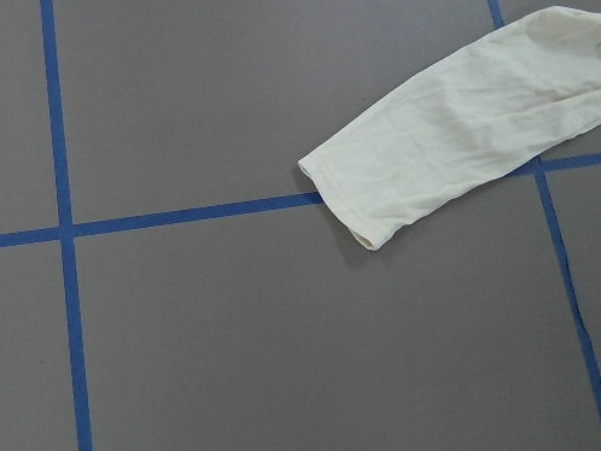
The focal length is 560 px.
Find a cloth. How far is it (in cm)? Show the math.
Location: (542, 80)
Edge pixels: (451, 55), (513, 168)
Size in the image = sqrt((513 - 451)^2 + (168 - 55)^2) = 129 px
Real size ≈ 11.2 cm
Distance from the camera = focal length * real size / size in the image = 560 * 11.2 / 129 = 48.6 cm
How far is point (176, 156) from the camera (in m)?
0.452
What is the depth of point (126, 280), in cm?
42.5
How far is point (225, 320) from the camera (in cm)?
42.7
